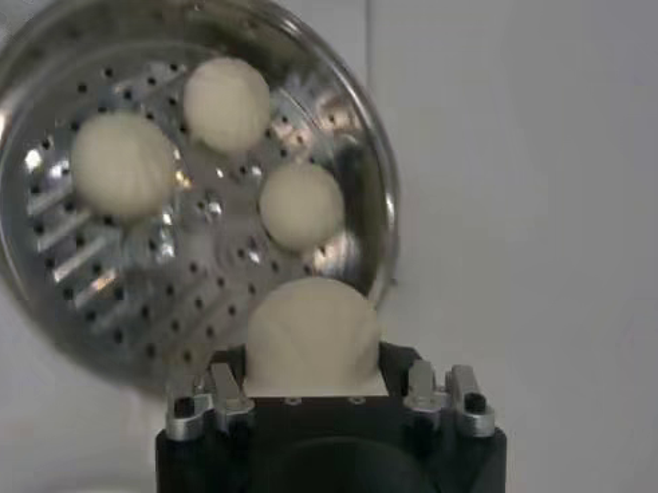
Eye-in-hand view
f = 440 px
Can you tell me whether the point at (544, 115) or the point at (346, 44) is closer to the camera? Reply in plain English.
=> The closer one is the point at (544, 115).
Tell me if the point at (601, 150) is nearer to the camera than 10 inches.
=> nope
At what distance from the camera does the point at (468, 275) appear? Reply in plain English.
=> I'd estimate 20.7 inches.
